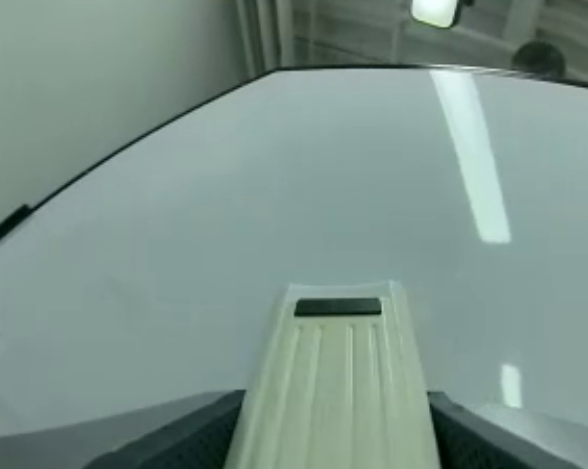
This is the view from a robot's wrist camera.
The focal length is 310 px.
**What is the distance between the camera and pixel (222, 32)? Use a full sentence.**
The distance between the lens and pixel (222, 32) is 194.2 centimeters.

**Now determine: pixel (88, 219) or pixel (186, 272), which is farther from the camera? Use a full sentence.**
Comparing pixel (186, 272) and pixel (88, 219), the more distant object is pixel (88, 219).

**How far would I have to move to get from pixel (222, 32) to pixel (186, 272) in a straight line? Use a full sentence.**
The segment joining pixel (222, 32) and pixel (186, 272) has a length of 225.9 centimeters.

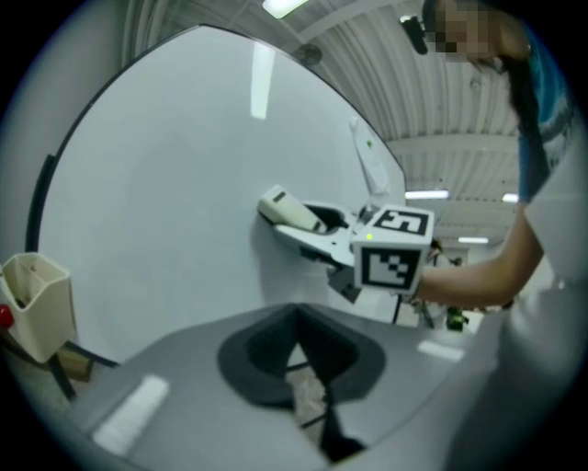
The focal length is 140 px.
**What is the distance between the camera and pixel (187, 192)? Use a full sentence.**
The distance between the lens and pixel (187, 192) is 17.2 centimeters.

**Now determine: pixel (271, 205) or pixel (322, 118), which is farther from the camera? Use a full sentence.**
Comparing pixel (322, 118) and pixel (271, 205), the more distant object is pixel (322, 118).

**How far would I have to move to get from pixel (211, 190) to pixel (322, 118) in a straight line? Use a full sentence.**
The segment joining pixel (211, 190) and pixel (322, 118) has a length of 36.0 centimeters.

